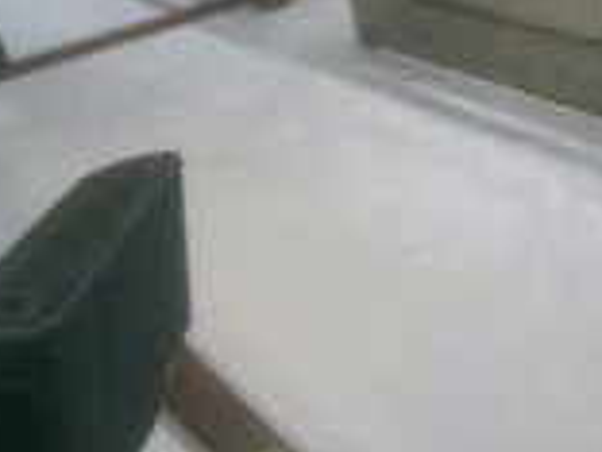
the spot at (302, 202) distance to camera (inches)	11.4
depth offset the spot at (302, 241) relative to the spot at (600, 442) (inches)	2.7
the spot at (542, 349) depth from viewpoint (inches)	9.0
